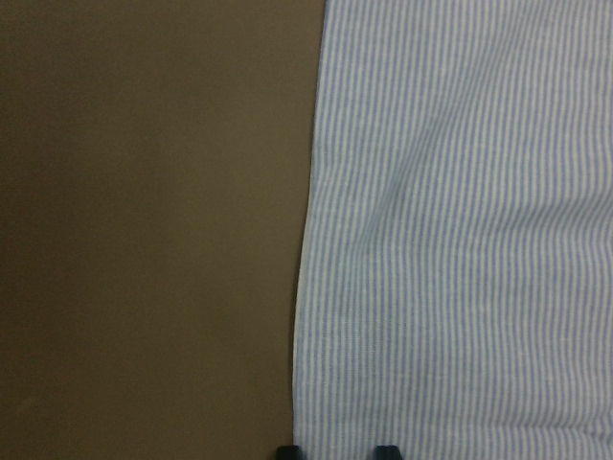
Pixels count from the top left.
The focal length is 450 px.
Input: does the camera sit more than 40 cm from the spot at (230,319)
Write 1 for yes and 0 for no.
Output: 0
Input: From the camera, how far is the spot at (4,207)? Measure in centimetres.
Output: 15.4 cm
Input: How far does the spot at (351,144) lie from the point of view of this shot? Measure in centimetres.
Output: 14.9 cm
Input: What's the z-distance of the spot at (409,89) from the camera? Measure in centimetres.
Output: 14.9 cm
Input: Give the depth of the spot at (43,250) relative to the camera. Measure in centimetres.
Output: 15.3 cm
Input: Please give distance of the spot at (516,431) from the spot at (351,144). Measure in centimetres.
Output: 10.9 cm
